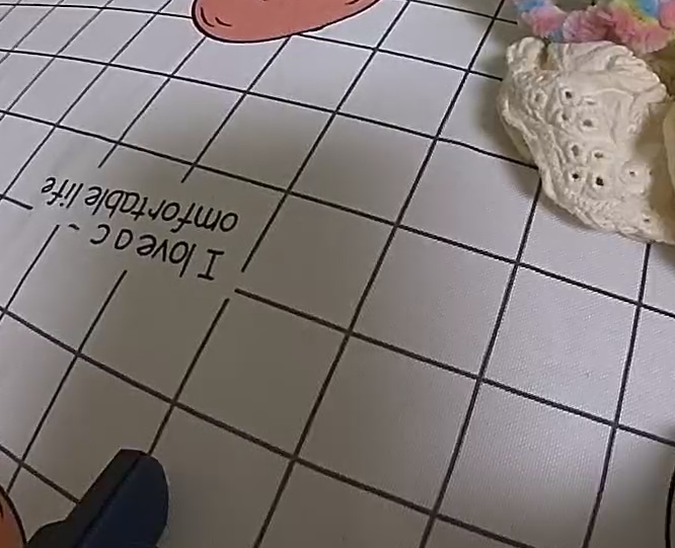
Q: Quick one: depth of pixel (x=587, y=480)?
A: 106 mm
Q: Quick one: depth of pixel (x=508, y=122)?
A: 146 mm
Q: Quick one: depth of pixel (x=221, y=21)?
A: 197 mm
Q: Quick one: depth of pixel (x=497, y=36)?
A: 176 mm
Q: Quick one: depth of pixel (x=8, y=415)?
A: 130 mm
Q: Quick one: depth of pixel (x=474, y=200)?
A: 144 mm
